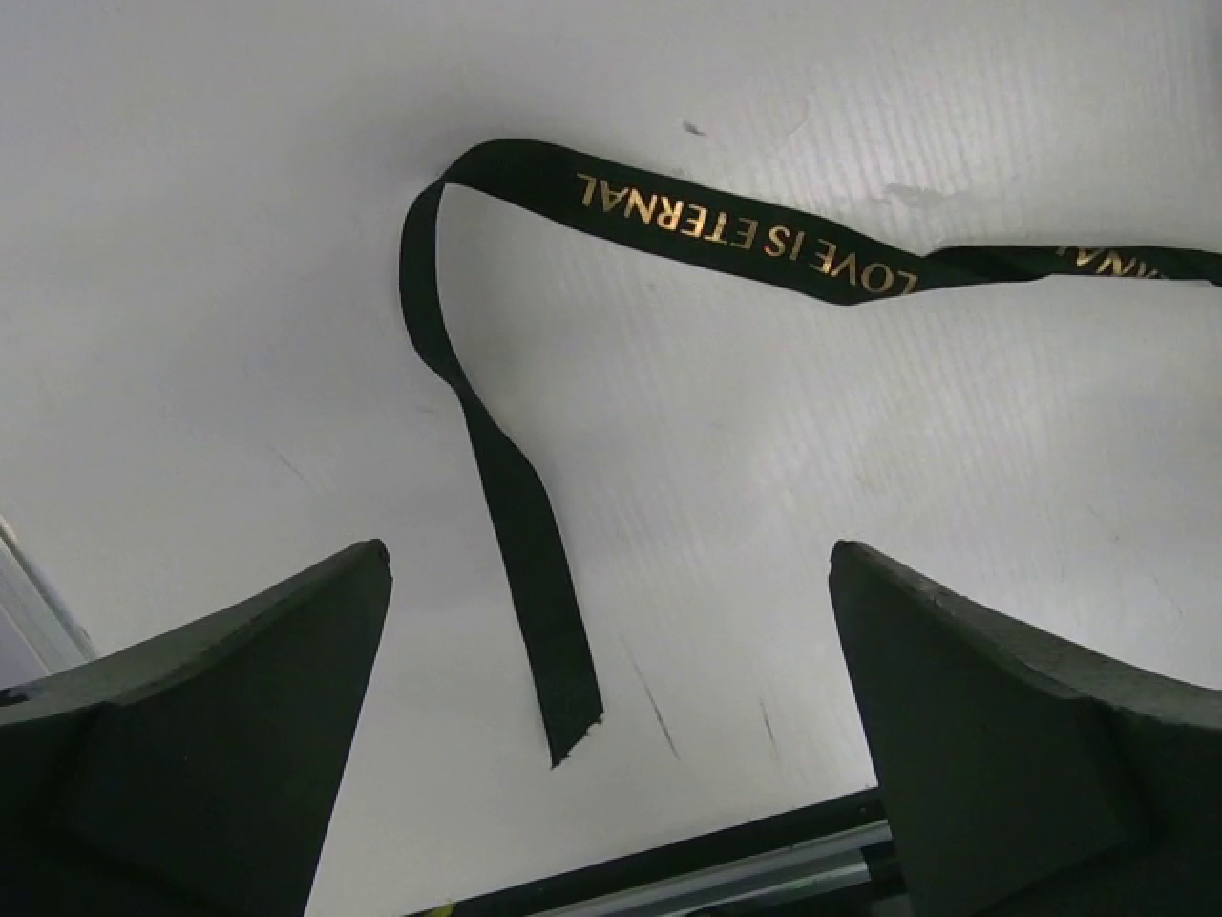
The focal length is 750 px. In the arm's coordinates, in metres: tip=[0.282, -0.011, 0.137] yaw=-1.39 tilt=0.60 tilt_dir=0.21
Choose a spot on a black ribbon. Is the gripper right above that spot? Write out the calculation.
Black ribbon: at (646, 211)
Where the gripper would land: (617, 422)
Error right in the picture ≈ 0.009 m
Error up in the picture ≈ 0.071 m
Picture right, in the arm's axes = (cos(yaw), sin(yaw)) = (cos(-1.39), sin(-1.39)) = (0.180, -0.984)
Picture up, in the arm's axes = (-sin(yaw), cos(yaw)) = (0.984, 0.180)
Move = error right × picture right + error up × picture up = 0.009 × (0.180, -0.984) + 0.071 × (0.984, 0.180) = (0.071, 0.004) m
New position = tip + move = (0.282, -0.011) + (0.071, 0.004) = (0.353, -0.007) m
Length of the move = √(0.071² + 0.004²) = 0.071 m
Lined up (within 0.02 m)? 0.071 ≥ 0.02, so no
